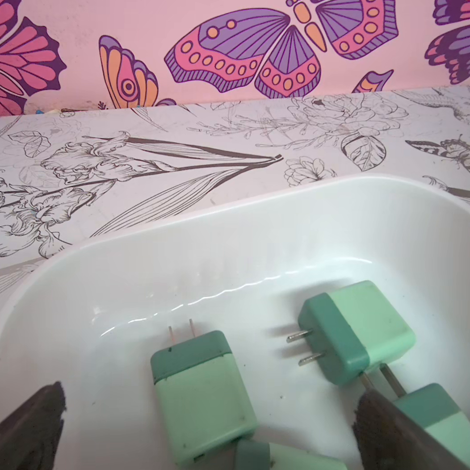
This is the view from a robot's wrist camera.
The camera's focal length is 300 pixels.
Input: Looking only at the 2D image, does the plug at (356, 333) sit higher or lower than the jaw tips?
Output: Higher.
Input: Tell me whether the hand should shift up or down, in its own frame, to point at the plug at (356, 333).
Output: Down.
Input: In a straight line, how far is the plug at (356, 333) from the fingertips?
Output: About 10.0cm.
